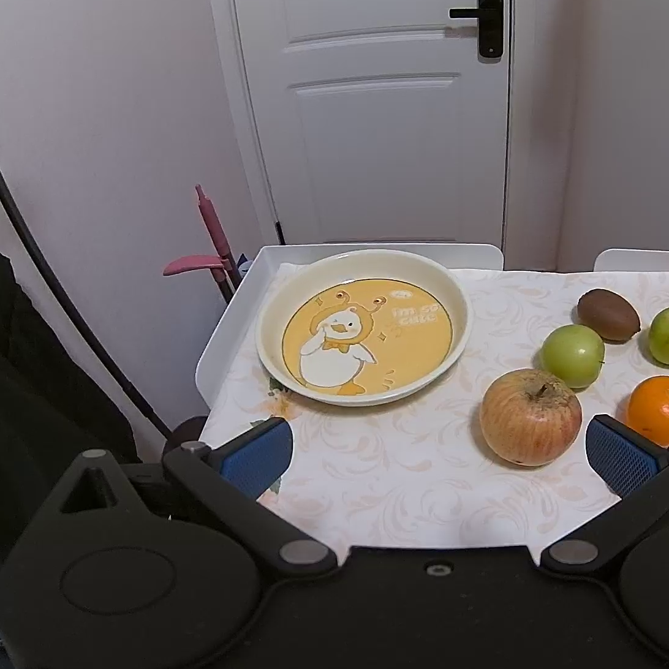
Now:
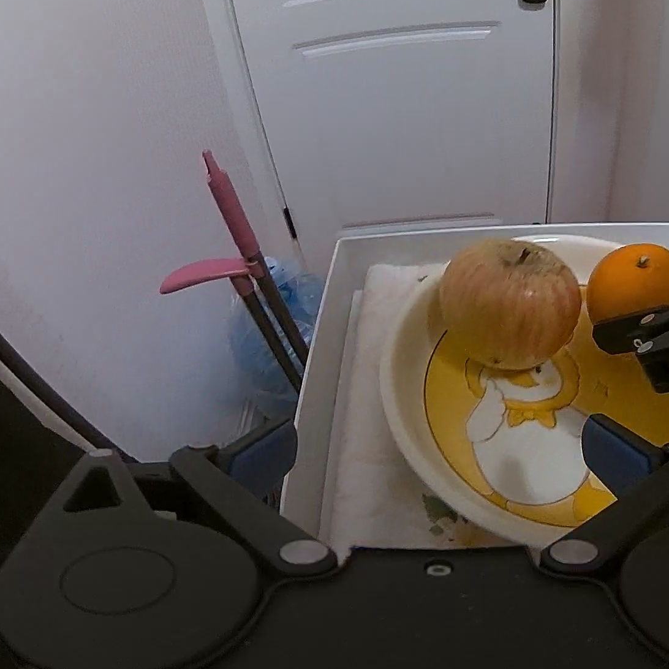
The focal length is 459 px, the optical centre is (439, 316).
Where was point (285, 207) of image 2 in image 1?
[277, 221]
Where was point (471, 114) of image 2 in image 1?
[435, 151]
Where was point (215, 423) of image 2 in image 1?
[199, 392]
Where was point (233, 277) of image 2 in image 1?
[212, 268]
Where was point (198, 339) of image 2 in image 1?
[192, 322]
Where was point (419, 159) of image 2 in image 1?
[391, 187]
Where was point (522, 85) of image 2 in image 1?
[479, 127]
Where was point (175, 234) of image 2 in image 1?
[181, 236]
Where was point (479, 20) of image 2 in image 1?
[443, 71]
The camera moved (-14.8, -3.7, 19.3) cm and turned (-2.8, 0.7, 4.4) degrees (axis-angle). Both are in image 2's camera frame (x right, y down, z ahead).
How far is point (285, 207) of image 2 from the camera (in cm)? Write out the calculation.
In image 1: (277, 221)
Lens distortion: too large to triangulate
Estimated depth ≈ 126.6 cm
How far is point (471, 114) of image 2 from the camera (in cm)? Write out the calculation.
In image 1: (435, 151)
Lens distortion: too large to triangulate
Estimated depth ≈ 108.3 cm
